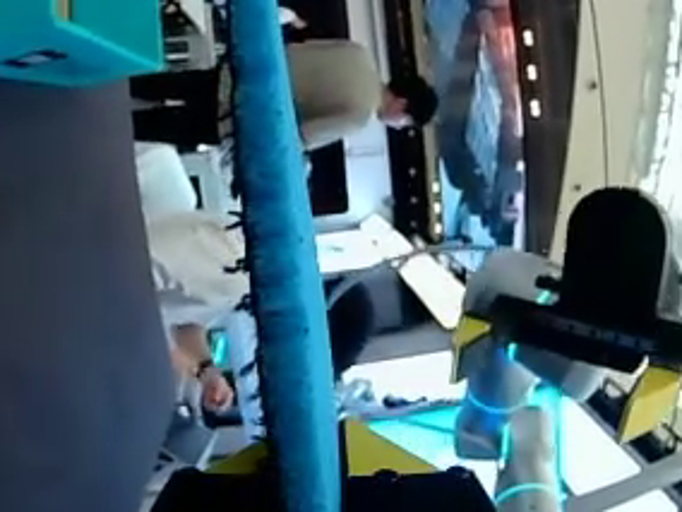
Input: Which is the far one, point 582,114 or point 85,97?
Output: point 582,114
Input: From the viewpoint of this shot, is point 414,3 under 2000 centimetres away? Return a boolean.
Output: true
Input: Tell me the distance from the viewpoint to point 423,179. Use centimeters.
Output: around 689 centimetres
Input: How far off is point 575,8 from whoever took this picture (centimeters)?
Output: around 506 centimetres
